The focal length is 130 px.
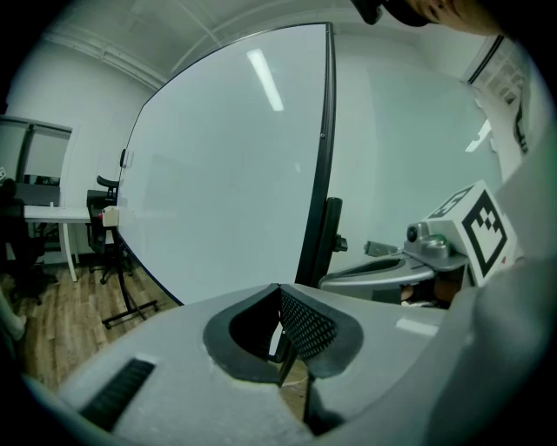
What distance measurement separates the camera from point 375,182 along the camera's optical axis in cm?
58.8

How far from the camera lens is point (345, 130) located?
634 mm

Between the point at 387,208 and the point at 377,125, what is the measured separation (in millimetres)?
501

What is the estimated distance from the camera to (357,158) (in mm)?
619

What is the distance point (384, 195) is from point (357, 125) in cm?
43.7

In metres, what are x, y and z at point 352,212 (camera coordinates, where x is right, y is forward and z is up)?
(0.390, 0.640, 0.044)

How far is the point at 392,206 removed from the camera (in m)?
0.558

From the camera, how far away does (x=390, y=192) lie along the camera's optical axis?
562mm

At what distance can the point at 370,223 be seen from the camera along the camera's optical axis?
0.605 m

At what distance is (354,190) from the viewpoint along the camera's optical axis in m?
0.633

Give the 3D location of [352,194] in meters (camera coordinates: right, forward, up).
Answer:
(0.392, 0.638, 0.142)

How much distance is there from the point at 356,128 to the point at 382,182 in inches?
13.85

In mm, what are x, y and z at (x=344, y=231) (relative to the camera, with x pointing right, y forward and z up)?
(348, 659, -53)

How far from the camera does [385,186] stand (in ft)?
1.866

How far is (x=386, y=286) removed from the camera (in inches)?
3.24

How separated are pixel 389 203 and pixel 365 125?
0.478 metres
